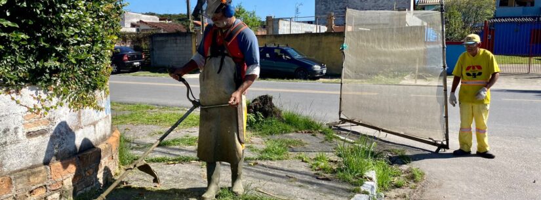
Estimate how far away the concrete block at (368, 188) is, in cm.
446.7
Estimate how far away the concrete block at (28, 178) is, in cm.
342.2
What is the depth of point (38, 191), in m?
3.496
